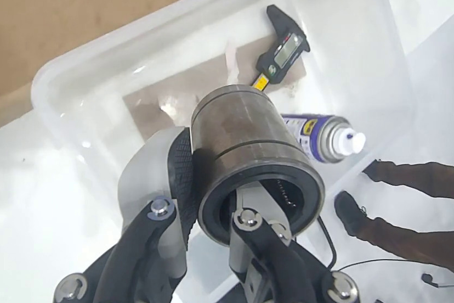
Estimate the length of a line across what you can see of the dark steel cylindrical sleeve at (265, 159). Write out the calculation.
Actual size ~ 5.1 cm
Edges: (193, 171), (305, 153)
Size in the image = sqrt((305 - 193)**2 + (171 - 153)**2) = 113 px
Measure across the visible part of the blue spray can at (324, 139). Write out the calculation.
Actual size ~ 4.2 cm
Edges: (324, 114), (324, 163)
Size in the image = 163 - 114 = 49 px
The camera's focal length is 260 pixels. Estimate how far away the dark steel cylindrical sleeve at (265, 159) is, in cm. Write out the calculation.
Depth = focal length * actual size / size in the image = 260 * 5.1 / 113 = 11.7 cm
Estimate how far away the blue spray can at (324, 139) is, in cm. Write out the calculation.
Depth = focal length * actual size / size in the image = 260 * 4.2 / 49 = 22.3 cm
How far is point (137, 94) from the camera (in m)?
0.255
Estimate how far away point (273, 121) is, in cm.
12.7
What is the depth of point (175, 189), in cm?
10.8
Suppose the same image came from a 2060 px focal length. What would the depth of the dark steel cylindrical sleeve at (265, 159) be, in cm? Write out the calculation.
Depth = focal length * actual size / size in the image = 2060 * 5.1 / 113 = 93.0 cm
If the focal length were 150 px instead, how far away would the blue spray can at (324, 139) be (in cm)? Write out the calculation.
Depth = focal length * actual size / size in the image = 150 * 4.2 / 49 = 12.9 cm
